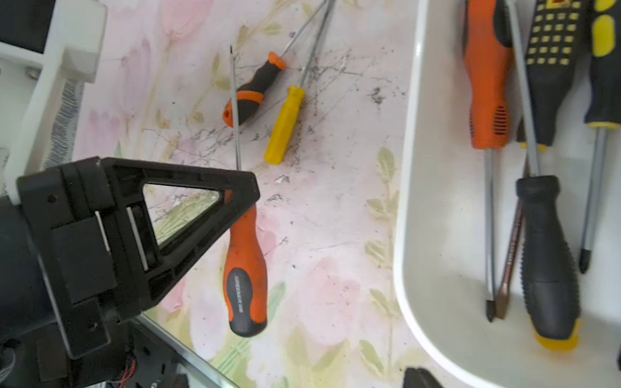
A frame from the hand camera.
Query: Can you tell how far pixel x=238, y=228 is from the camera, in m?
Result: 0.212 m.
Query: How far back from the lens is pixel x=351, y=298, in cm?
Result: 29.8 cm.
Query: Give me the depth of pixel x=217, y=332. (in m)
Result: 0.377 m.
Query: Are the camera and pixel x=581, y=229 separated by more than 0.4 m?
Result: Nope.
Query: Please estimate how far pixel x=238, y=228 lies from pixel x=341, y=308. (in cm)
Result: 13.0 cm.
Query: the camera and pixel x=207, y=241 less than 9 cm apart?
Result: Nope.
